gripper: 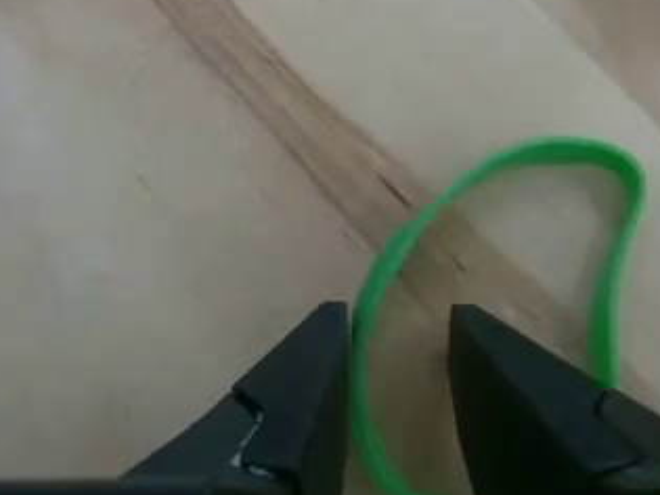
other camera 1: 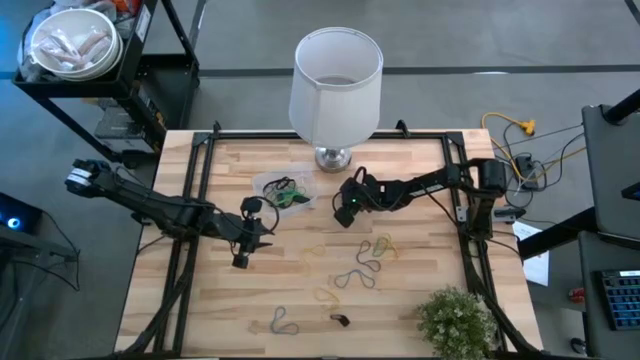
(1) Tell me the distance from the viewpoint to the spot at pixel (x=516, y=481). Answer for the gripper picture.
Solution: 7.9 cm
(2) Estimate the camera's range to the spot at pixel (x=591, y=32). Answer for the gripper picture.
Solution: 12.3 cm
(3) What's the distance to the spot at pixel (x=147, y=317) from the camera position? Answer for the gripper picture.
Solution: 11.4 cm
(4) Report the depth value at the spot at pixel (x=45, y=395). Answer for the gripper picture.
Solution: 11.2 cm
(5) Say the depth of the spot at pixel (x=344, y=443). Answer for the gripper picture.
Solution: 9.5 cm
